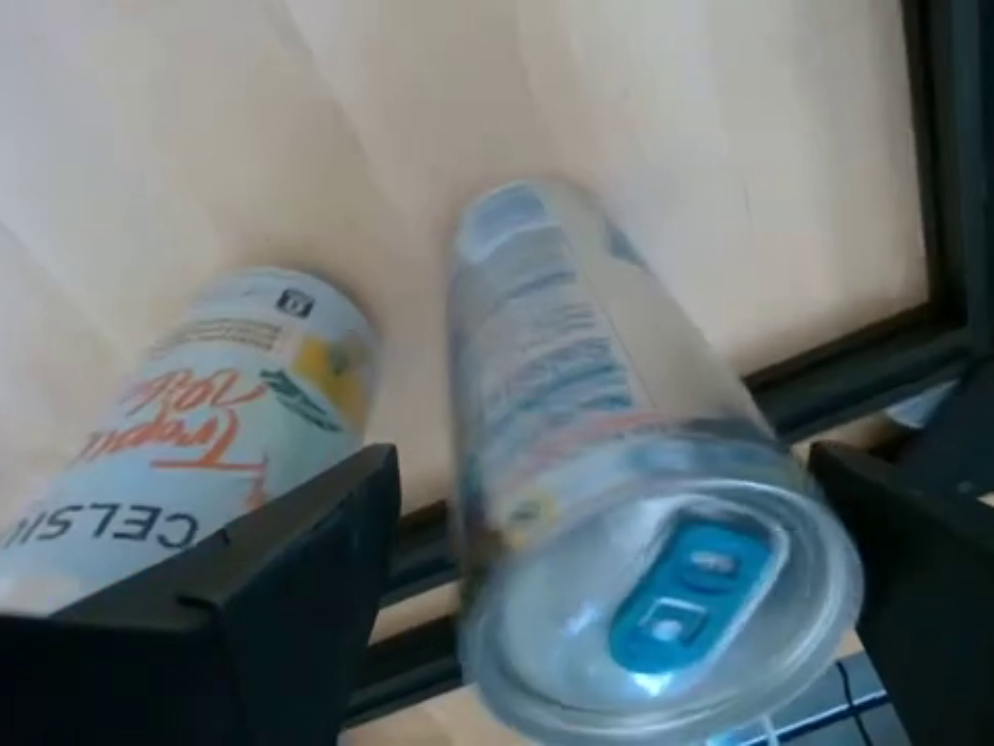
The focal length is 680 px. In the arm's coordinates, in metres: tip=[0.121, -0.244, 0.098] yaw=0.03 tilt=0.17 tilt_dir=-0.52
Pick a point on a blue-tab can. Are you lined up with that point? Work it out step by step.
Blue-tab can: at (630, 550)
Going straight down, the gripper lands at: (599, 490)
Error right in the image ~ -0.001 m
Error up in the image ~ 0.003 m
Image right, in the arm's axes = (cos(yaw), sin(yaw)) = (cos(0.03), sin(0.03)) = (1.000, 0.030)
Image up, in the arm's axes = (-sin(yaw), cos(yaw)) = (-0.030, 1.000)
Move = error right * image right + error up * image up = -0.001 * (1.000, 0.030) + 0.003 * (-0.030, 1.000) = (-0.001, 0.003) m
New position = tip + move = (0.121, -0.244) + (-0.001, 0.003) = (0.120, -0.241) m
Distance to move = sqrt((-0.001)**2 + 0.003**2) = 0.003 m
Lined up (within 0.02 m)? 0.003 < 0.02, so yes
